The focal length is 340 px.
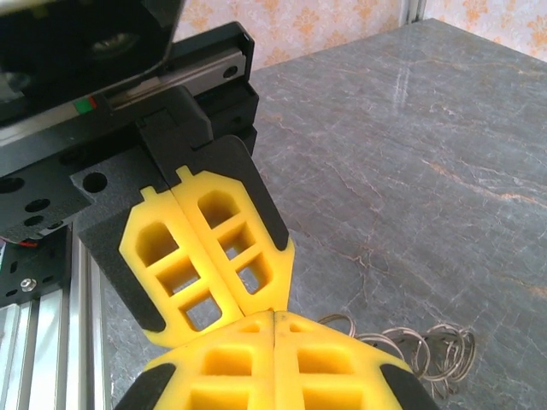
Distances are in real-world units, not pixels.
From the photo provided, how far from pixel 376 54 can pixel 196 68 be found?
23.39 inches

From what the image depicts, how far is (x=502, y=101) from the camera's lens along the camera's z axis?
0.472 meters

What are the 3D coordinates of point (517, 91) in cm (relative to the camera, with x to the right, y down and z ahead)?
(35.1, -16.1, 48.3)

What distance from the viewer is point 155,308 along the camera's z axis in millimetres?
93

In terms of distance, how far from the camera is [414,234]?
0.335 meters

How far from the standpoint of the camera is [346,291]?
0.302 metres

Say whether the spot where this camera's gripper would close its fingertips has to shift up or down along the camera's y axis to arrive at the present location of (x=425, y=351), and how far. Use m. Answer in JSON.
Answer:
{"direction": "down", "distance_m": 0.082}

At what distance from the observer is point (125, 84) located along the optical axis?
10.0 cm

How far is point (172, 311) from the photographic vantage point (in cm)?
9.4

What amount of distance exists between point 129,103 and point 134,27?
39 mm

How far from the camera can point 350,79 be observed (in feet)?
1.847

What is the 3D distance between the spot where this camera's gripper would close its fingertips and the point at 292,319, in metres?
0.012

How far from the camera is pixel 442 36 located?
25.19 inches

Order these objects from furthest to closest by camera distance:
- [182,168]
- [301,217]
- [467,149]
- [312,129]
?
[312,129] → [467,149] → [301,217] → [182,168]

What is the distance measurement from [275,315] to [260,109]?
1.567ft

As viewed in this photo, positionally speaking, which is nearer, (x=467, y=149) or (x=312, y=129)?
(x=467, y=149)

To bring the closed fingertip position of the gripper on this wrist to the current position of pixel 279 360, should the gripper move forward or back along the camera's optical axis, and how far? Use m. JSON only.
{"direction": "back", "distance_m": 0.028}

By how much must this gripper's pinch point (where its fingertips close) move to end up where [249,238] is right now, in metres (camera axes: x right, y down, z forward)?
(-0.009, -0.024, 0.014)

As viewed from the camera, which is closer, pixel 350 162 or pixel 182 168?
pixel 182 168

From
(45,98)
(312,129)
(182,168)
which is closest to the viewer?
(45,98)

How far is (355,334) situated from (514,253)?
171mm

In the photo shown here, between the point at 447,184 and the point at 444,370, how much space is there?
0.204 meters

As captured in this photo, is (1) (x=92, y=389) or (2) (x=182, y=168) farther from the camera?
(1) (x=92, y=389)

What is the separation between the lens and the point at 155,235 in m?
0.098

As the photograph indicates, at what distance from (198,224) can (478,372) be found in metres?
0.256

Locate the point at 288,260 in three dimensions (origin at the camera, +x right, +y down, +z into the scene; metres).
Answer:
(0.004, 0.019, 0.108)

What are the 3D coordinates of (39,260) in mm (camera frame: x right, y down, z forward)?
(-256, 63, 358)
